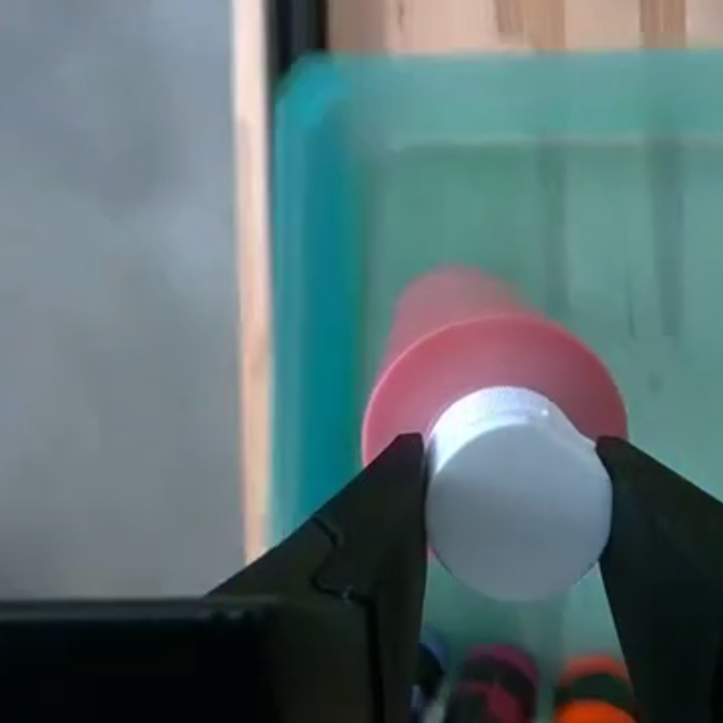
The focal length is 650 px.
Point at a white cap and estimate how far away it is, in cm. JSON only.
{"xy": [521, 493], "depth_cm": 9.0}
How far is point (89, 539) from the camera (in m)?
1.294
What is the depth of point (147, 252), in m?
1.234
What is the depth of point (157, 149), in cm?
121.9
